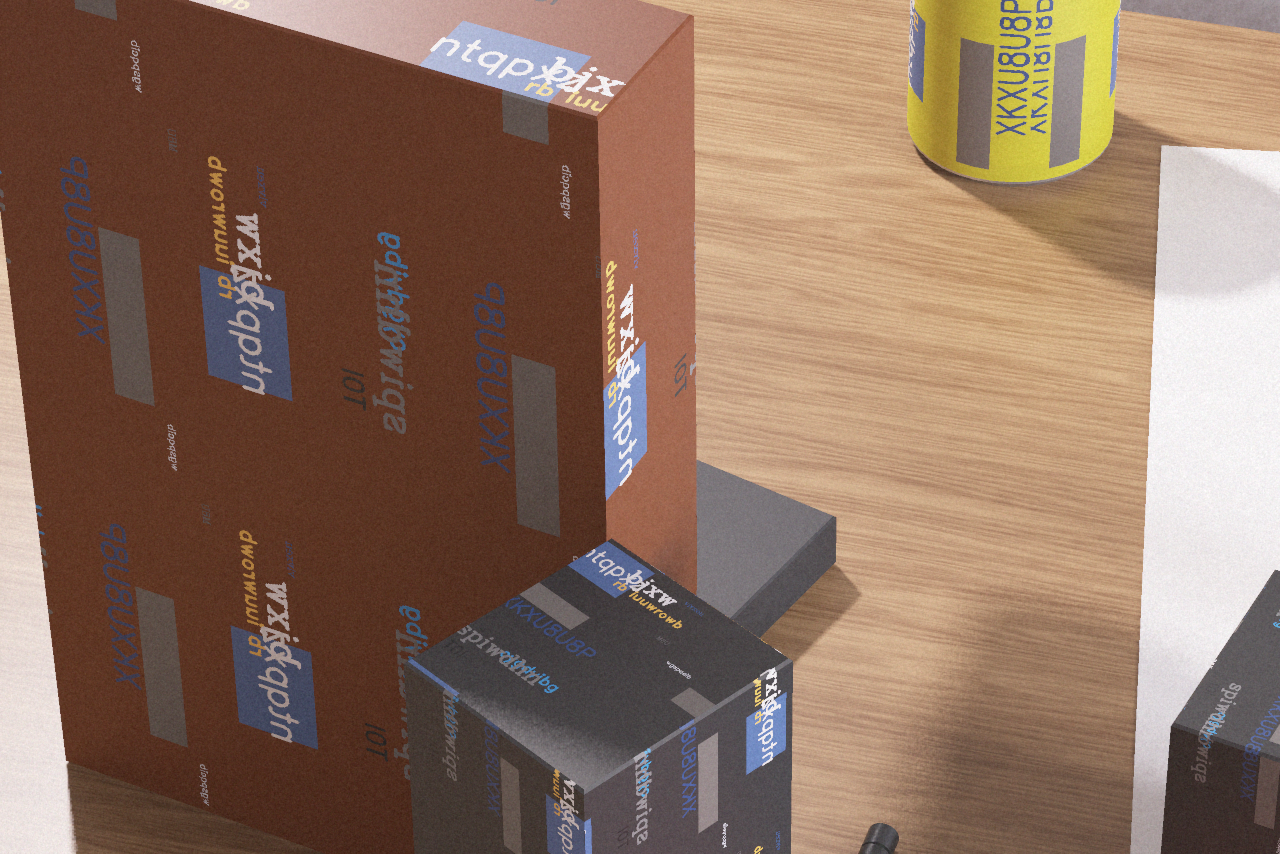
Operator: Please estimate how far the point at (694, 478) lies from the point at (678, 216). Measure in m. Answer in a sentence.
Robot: The direct distance between the point at (694, 478) and the point at (678, 216) works out to 0.10m.
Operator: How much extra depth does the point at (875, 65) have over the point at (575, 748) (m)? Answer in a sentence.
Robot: The point at (875, 65) sits deeper in the scene than the point at (575, 748), by 0.58m.
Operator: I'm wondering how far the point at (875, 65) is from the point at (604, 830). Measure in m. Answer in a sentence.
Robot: Between the point at (604, 830) and the point at (875, 65), the distance is 0.63m.
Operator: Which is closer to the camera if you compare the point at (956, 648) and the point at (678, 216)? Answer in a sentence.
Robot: Comparing the point at (956, 648) with the point at (678, 216), the nearer to the camera is the point at (678, 216).
